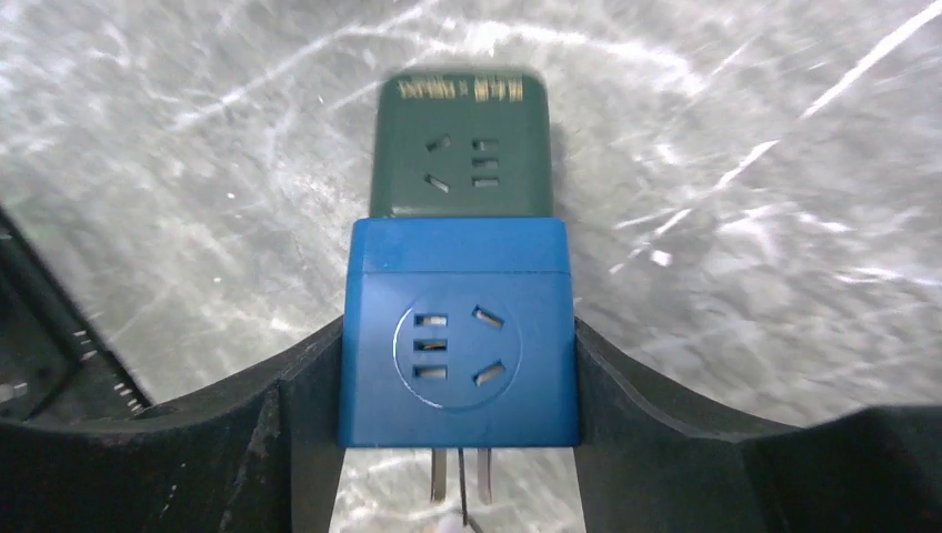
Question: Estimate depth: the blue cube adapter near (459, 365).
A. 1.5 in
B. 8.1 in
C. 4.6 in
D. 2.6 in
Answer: C

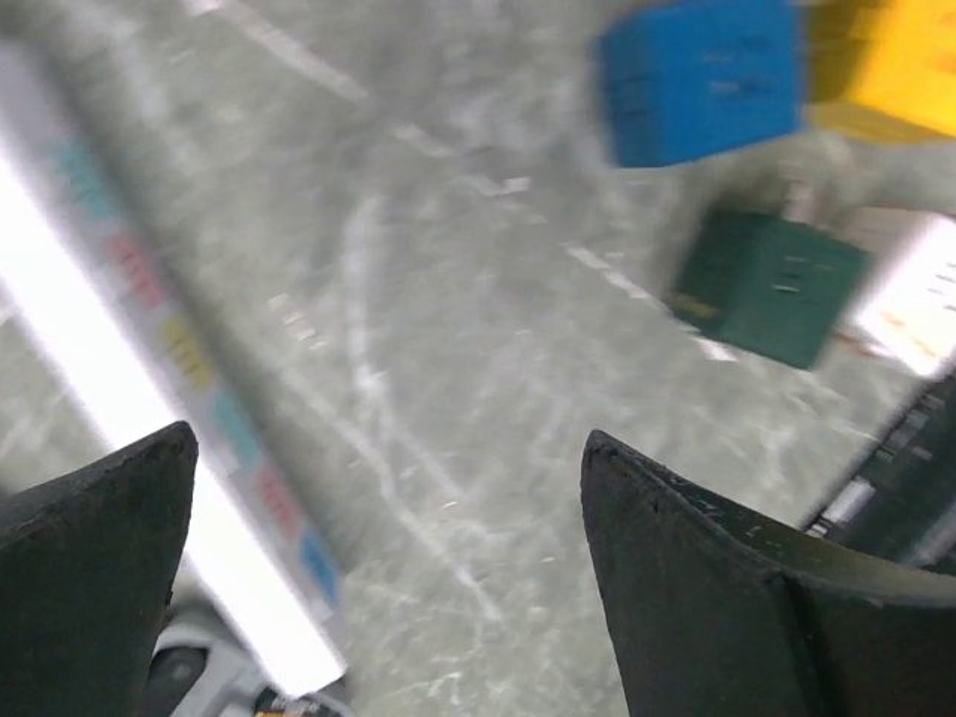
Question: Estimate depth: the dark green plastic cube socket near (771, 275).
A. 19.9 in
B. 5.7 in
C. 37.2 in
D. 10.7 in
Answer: D

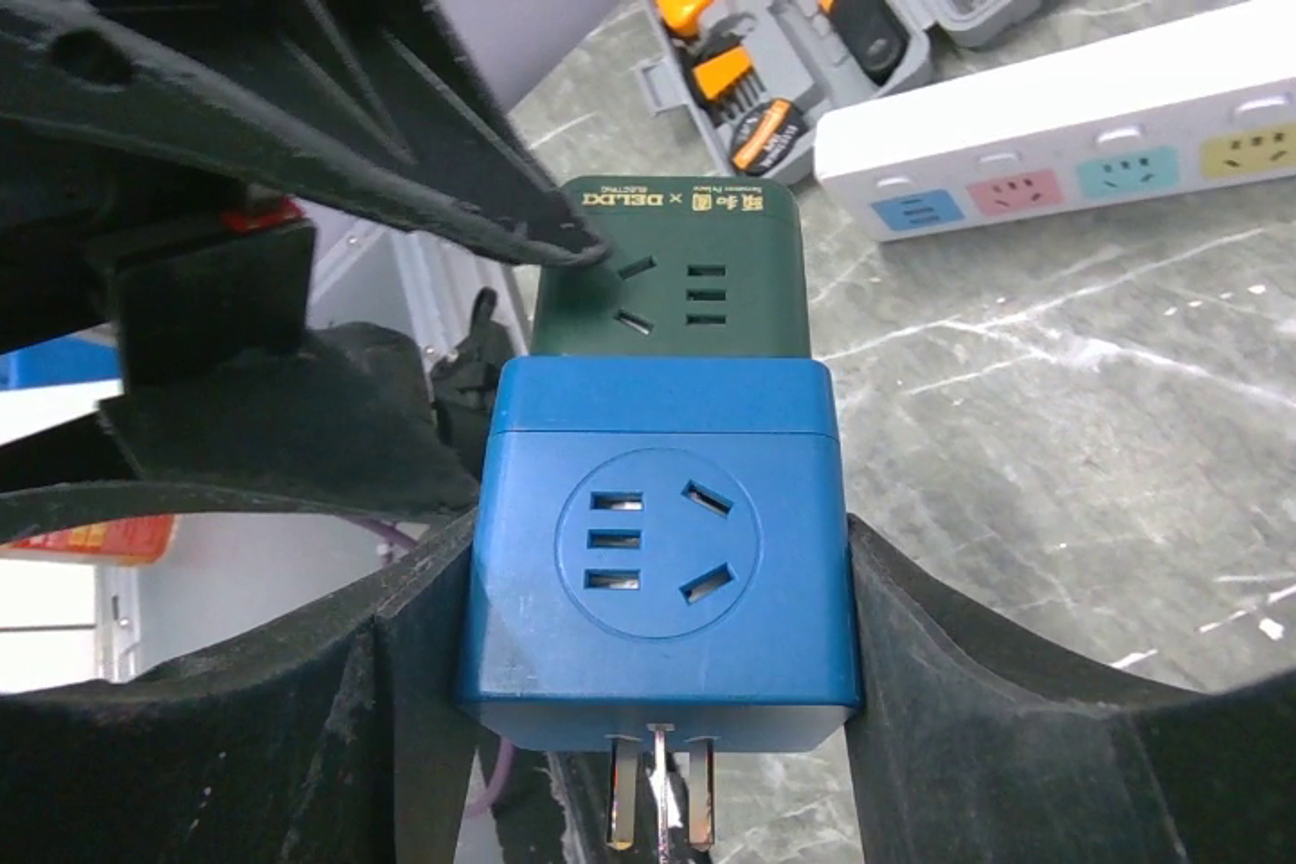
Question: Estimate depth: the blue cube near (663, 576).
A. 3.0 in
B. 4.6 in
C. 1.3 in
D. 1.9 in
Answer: B

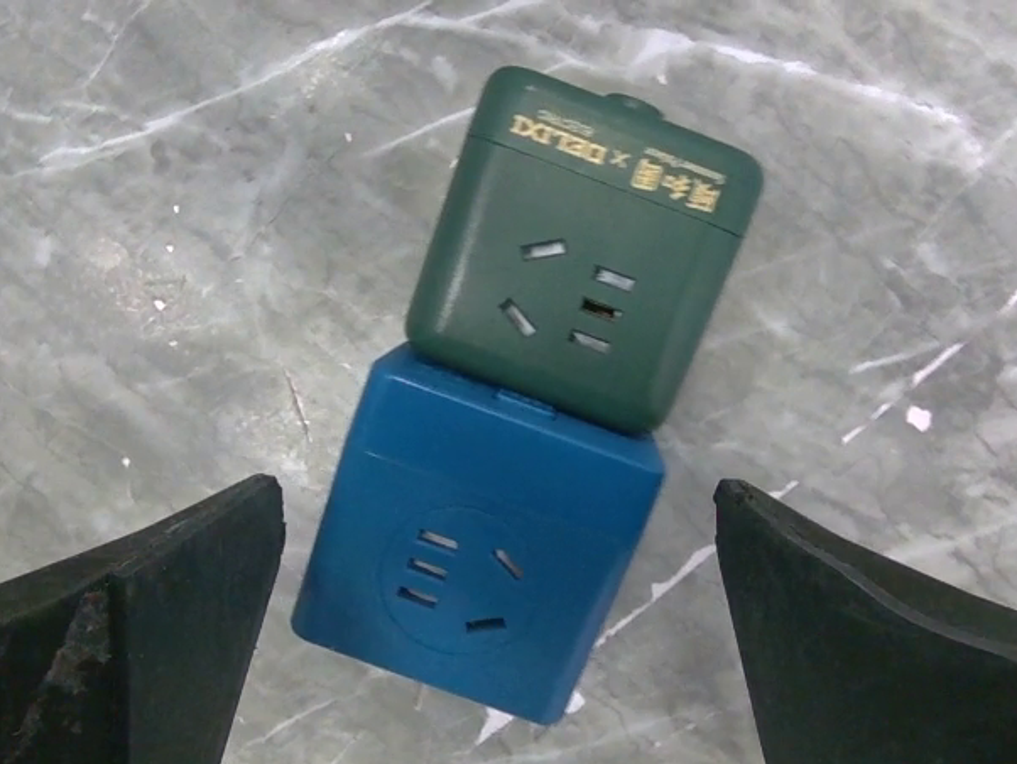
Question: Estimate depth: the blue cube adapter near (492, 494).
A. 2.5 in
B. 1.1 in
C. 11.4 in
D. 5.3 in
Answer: D

